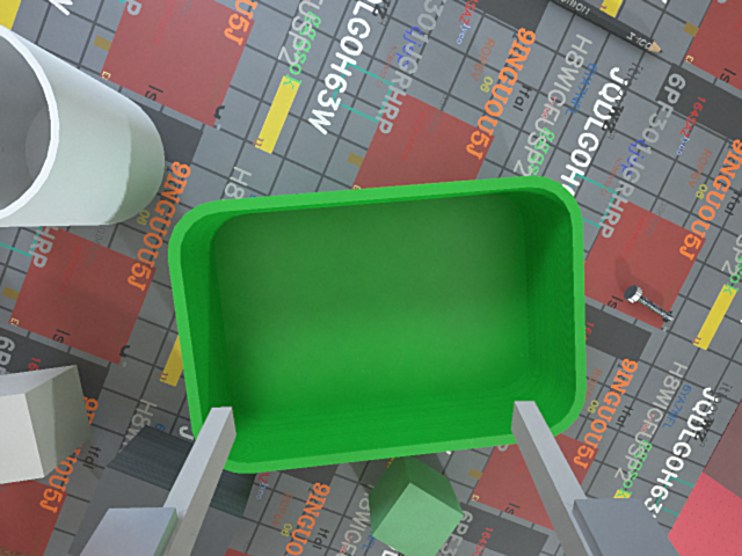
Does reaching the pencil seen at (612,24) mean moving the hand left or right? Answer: right
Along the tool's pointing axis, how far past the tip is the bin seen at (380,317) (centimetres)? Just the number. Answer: 15.0
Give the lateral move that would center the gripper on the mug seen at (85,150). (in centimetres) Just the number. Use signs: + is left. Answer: +12.9
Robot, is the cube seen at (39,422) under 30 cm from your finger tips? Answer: yes
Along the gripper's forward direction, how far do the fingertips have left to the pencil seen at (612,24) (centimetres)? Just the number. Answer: 20.4
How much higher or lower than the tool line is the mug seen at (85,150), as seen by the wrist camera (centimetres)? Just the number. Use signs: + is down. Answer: -8.3
